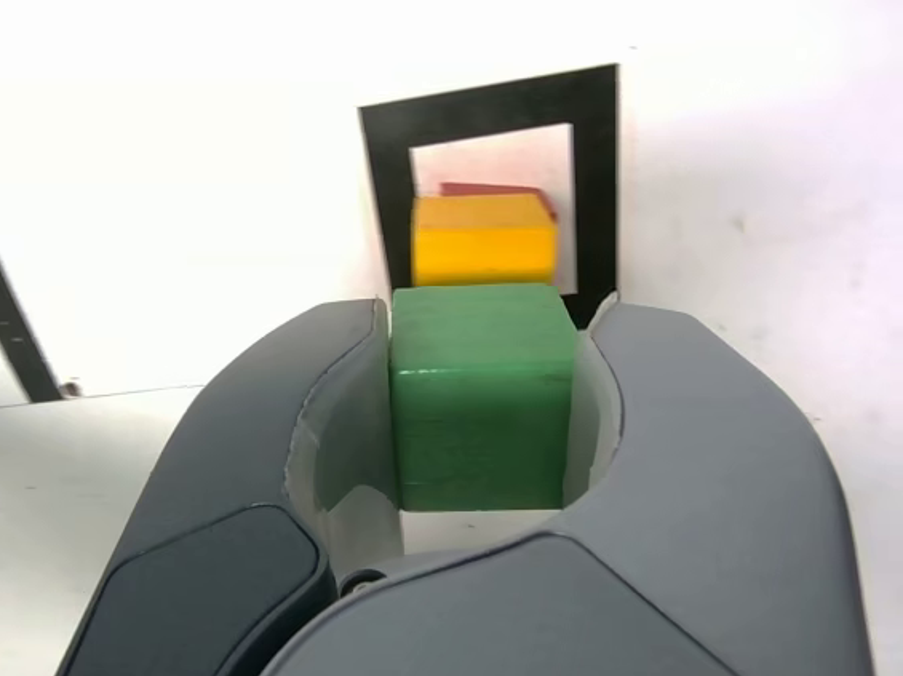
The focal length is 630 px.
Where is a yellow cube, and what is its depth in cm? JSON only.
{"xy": [472, 238], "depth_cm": 18.5}
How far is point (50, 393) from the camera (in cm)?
30.8
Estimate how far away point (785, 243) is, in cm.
25.5
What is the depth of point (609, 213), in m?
0.253
